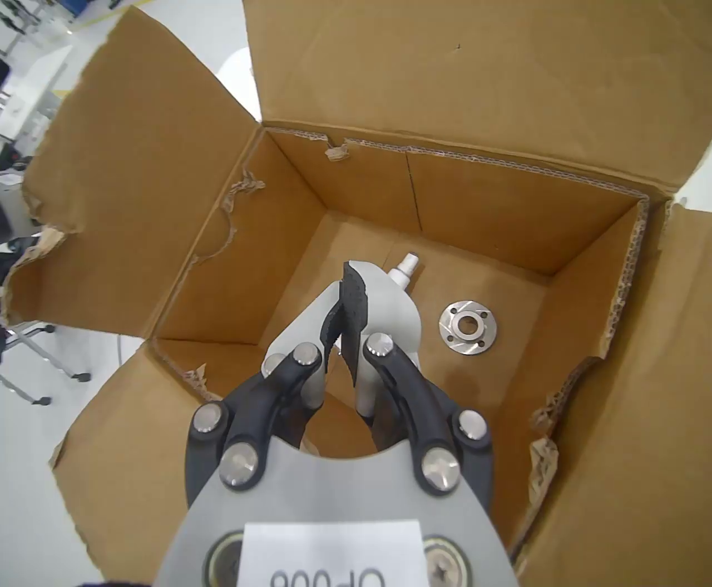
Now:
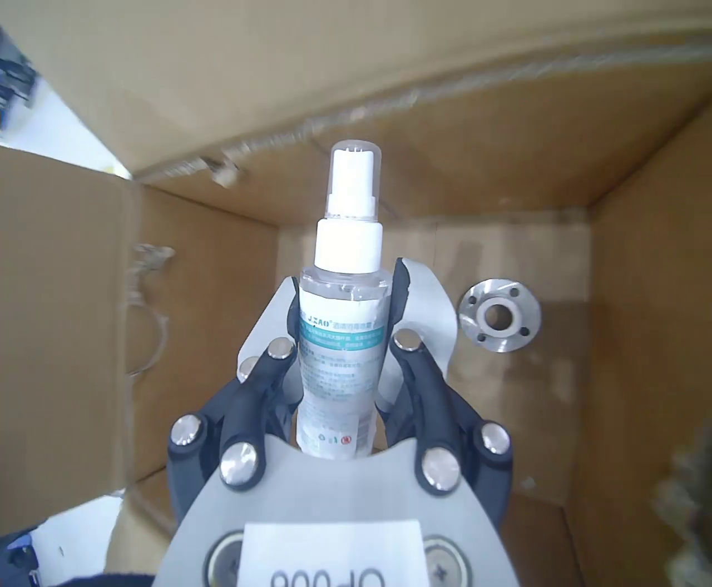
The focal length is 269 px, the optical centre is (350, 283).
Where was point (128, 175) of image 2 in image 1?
[259, 120]
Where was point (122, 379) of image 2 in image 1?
[189, 255]
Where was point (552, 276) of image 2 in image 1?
[512, 312]
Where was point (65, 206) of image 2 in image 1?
[218, 121]
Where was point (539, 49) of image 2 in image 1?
[541, 160]
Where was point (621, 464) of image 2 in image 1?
[518, 436]
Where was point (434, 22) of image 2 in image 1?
[499, 128]
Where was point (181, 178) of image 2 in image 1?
[298, 141]
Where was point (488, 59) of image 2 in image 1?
[517, 155]
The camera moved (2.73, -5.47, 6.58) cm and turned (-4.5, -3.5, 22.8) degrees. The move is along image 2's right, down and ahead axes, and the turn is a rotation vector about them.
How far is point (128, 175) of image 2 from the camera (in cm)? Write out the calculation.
Same point in image 1: (259, 120)
Lens distortion: too large to triangulate
Depth by eye: about 17.4 cm
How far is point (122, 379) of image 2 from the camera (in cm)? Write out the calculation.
Same point in image 1: (189, 255)
Lens distortion: too large to triangulate
Depth by eye: about 17.7 cm
